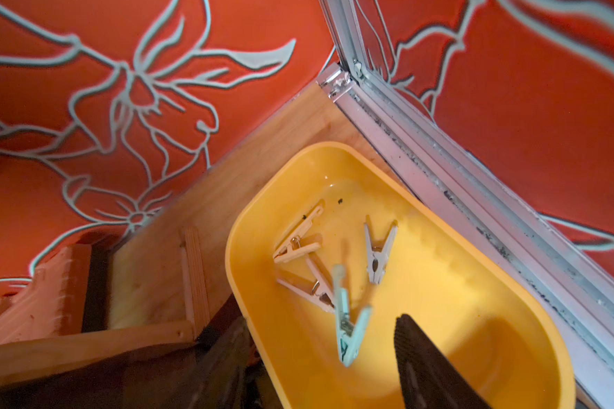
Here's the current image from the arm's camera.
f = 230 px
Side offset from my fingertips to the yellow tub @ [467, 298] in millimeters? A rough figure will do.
116 right
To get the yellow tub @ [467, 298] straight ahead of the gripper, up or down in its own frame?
down
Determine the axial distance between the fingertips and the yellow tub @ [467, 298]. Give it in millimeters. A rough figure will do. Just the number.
74
